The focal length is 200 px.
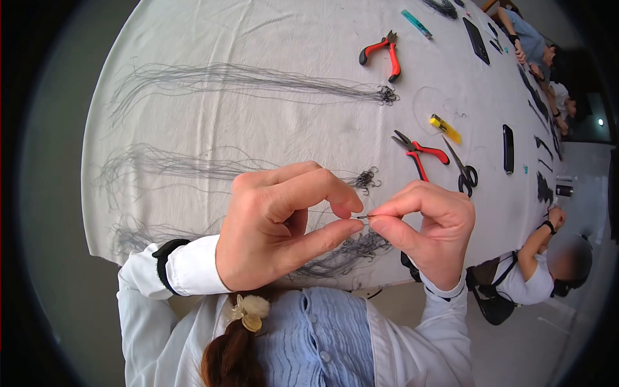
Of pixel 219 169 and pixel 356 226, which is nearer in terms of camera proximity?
pixel 356 226

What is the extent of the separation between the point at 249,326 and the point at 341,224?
5.07 inches

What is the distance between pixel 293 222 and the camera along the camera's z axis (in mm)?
148

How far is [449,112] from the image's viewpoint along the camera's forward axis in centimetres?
30.1

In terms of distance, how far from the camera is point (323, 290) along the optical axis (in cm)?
24.5

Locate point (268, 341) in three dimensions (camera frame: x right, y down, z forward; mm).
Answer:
(-51, 139, 146)

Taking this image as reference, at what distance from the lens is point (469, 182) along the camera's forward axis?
32.1 cm

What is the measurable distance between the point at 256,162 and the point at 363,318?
233 mm

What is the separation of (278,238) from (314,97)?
0.205 meters

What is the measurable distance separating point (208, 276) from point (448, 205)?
0.181 metres

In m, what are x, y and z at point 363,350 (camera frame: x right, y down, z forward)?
(0.041, 0.153, 0.149)

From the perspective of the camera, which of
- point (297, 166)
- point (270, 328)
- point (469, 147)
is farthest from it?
point (469, 147)

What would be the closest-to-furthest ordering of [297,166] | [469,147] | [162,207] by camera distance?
[297,166]
[162,207]
[469,147]

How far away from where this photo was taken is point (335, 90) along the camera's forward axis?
250mm

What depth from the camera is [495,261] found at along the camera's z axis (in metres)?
0.728

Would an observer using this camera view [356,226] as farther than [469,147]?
No

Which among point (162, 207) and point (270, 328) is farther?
point (162, 207)

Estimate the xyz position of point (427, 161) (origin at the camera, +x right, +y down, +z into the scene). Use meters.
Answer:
(0.174, -0.057, 0.296)

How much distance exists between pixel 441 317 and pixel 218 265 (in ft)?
1.046

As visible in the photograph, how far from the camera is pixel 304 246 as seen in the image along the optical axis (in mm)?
124

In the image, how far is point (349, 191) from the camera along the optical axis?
120 millimetres

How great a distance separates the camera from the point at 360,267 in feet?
0.949

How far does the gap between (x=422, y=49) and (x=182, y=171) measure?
467mm
